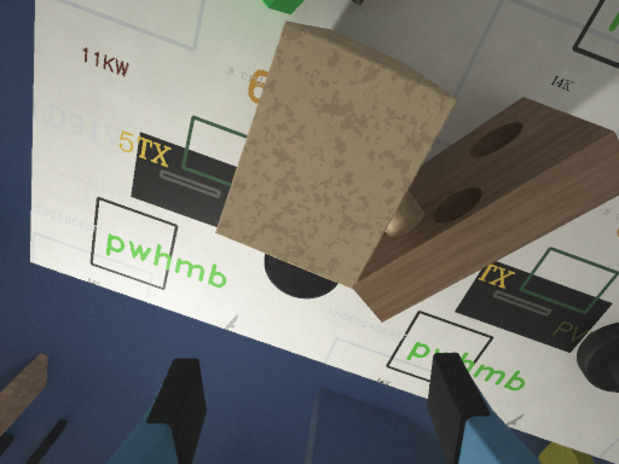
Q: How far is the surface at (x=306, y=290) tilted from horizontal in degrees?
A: 2
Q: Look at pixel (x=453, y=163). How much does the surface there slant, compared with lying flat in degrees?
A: 90
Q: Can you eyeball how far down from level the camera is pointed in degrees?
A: 63
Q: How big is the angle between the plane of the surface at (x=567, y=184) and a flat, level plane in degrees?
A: 0
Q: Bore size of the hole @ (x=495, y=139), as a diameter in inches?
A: 2
